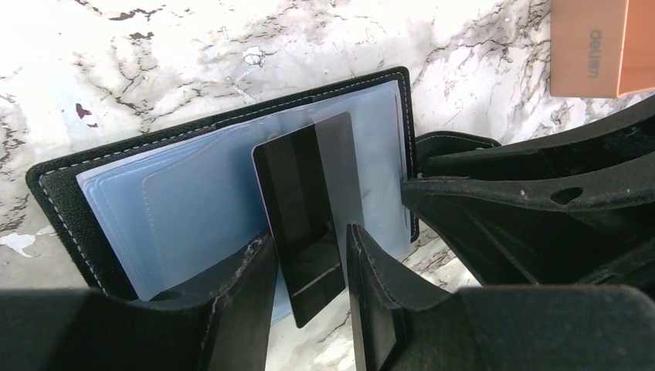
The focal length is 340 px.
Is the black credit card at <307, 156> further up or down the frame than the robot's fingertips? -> Up.
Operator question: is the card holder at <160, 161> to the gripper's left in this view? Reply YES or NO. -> YES
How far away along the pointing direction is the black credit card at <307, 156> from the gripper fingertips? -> Approx. 0.016 metres.
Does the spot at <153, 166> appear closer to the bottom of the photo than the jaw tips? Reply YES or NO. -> NO.
